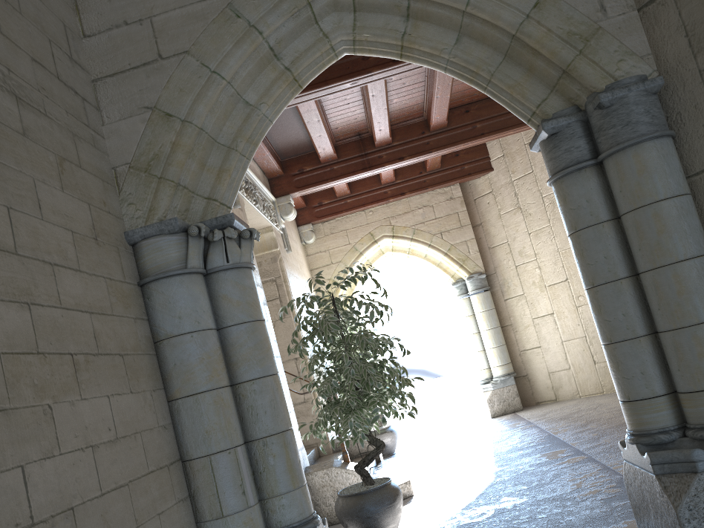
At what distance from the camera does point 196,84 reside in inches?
105

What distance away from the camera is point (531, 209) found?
25.9ft

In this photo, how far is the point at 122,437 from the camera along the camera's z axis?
6.75ft

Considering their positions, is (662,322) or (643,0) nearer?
(662,322)

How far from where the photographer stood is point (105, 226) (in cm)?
241

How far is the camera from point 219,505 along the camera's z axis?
7.84 feet

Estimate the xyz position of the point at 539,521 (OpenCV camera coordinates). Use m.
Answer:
(0.96, 1.32, 3.30)

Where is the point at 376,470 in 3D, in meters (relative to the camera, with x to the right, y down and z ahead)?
(0.21, 1.78, 5.59)

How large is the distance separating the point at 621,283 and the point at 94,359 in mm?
1919

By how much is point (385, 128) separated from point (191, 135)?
13.0 feet

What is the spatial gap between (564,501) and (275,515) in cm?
181

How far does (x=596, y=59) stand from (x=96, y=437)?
2195 millimetres

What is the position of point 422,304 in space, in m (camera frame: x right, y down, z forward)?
(1.09, 0.62, 10.10)

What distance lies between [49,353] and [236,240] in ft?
3.58

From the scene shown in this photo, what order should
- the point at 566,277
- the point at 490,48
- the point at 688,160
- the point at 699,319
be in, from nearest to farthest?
1. the point at 699,319
2. the point at 688,160
3. the point at 490,48
4. the point at 566,277

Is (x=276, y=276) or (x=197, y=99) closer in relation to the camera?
(x=197, y=99)

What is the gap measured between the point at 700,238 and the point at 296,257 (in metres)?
5.43

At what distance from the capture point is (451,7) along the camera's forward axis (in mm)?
2675

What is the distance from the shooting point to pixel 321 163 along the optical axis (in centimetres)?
692

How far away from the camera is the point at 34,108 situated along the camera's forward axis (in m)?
2.13

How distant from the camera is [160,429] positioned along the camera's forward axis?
2.36m

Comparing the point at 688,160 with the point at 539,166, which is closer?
the point at 688,160

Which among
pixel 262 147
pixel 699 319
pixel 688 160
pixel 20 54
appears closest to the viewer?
pixel 20 54
